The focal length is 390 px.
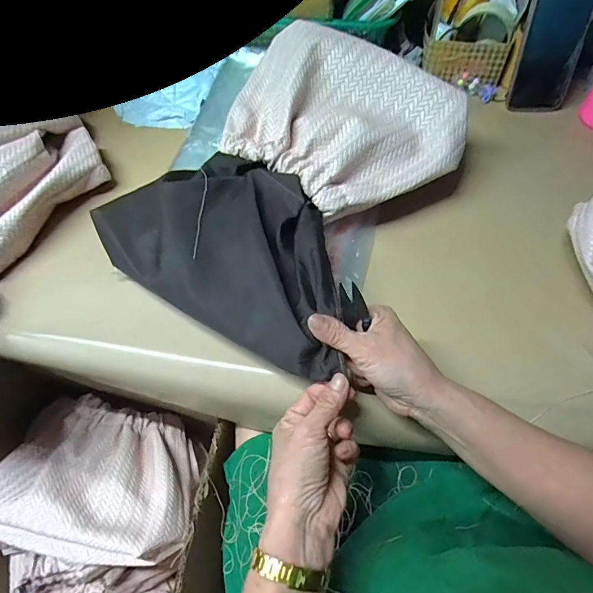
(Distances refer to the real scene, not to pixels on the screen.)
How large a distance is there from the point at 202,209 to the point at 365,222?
19.4cm

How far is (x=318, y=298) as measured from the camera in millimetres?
347

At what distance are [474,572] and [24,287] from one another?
1.698 feet

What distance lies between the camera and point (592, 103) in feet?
1.82

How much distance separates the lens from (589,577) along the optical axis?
0.21 meters

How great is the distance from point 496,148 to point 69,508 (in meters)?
0.80

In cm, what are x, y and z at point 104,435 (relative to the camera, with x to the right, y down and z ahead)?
(-30.3, 21.9, 61.5)

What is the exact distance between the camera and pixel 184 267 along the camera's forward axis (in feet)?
1.23

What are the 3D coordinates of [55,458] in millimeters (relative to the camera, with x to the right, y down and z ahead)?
(-358, 241, 578)

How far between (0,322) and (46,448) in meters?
0.29

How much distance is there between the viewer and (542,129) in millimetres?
573

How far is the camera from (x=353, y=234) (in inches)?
18.33

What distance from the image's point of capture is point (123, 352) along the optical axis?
0.41 metres

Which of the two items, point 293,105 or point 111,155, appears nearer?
point 293,105

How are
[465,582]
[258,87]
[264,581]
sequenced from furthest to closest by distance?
[258,87]
[264,581]
[465,582]

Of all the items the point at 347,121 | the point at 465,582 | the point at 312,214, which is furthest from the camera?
the point at 347,121

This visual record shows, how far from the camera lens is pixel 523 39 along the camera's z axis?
0.56m

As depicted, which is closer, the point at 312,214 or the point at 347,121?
the point at 312,214

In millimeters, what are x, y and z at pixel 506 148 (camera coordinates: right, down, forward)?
(316, -223, 587)

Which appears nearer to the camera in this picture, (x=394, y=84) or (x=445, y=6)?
(x=394, y=84)

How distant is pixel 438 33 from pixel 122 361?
2.168 ft

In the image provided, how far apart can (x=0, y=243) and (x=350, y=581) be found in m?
0.49

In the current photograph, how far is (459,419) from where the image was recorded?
0.964ft
